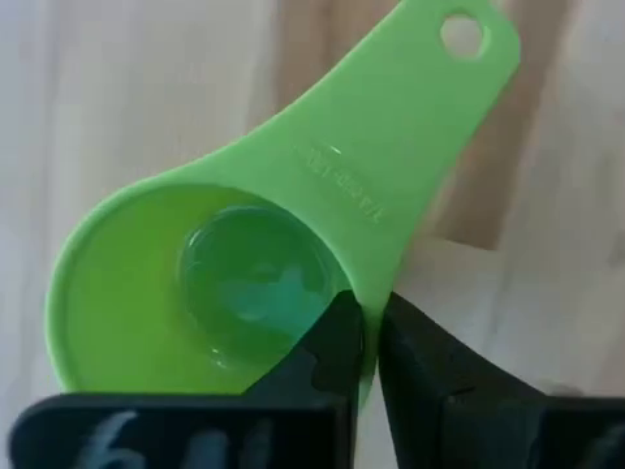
- From where this photo was taken, how far away is pixel (68, 213)? Roughly is fine.
- Approximately 152 mm.
- Q: distance between pixel (63, 71) and pixel (68, 213)? Roughly is fine.
- Approximately 47 mm.
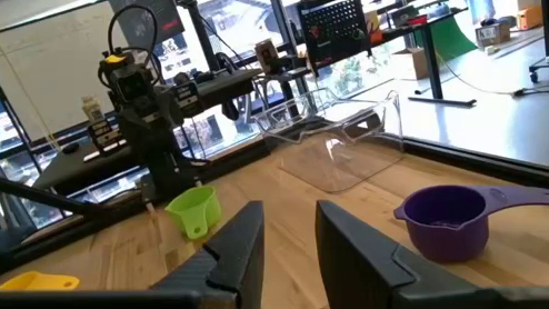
- From where this photo was taken, how far away is pixel (275, 16)? Roughly is fine.
- Approximately 3590 mm.
- Q: distance between pixel (275, 16) and pixel (511, 129)? Roughly is fine.
- Approximately 2297 mm.
